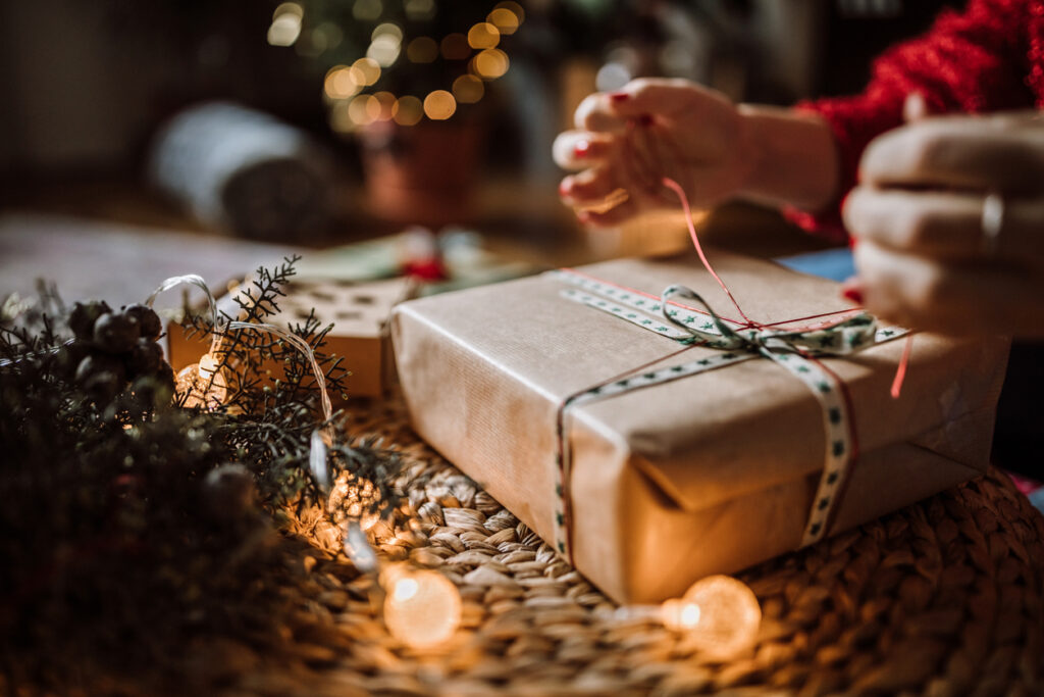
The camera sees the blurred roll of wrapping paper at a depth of 51 inches.
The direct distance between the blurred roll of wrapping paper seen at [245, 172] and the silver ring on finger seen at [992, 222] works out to 40 inches.
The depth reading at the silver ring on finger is 15 inches.
